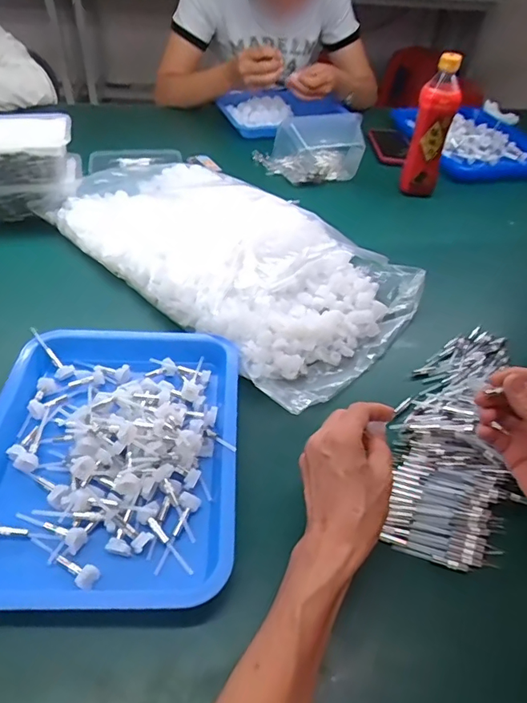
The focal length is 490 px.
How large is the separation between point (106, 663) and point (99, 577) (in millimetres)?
57

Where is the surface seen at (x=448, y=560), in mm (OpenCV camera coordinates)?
(151, 171, 396)

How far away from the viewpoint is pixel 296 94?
3.682 feet

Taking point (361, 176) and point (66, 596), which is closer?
point (66, 596)

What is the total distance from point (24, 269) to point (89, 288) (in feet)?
0.322

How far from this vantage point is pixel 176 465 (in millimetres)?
425

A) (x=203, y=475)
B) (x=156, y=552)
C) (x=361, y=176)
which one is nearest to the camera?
(x=156, y=552)

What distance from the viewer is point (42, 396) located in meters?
0.491

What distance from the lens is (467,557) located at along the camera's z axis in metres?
0.399

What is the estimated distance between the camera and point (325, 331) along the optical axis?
569 millimetres

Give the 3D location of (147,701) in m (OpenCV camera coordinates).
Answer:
(-0.076, 0.231, 0.320)

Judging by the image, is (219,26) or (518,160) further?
(219,26)

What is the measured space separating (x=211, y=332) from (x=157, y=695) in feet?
1.117

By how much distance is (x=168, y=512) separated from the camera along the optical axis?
402 millimetres

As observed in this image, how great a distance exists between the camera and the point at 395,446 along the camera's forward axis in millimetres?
478

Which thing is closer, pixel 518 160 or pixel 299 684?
pixel 299 684

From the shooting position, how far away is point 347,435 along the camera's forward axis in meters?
0.367

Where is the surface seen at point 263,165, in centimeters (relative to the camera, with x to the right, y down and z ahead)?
(-0.1, -37.0, 96.5)

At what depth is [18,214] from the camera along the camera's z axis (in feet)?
2.452

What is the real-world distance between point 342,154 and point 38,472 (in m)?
0.788

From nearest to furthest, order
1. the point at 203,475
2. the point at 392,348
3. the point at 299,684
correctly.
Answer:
1. the point at 299,684
2. the point at 203,475
3. the point at 392,348

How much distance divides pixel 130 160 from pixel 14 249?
0.329m

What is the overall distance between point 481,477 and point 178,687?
30.8 cm
